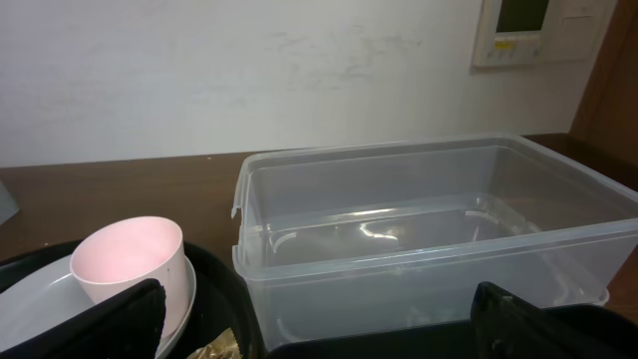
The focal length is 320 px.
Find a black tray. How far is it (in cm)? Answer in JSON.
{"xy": [222, 310], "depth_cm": 29.4}
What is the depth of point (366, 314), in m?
0.239
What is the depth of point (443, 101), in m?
0.619
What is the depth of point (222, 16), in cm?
51.8
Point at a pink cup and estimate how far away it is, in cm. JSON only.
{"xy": [132, 252], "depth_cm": 27.3}
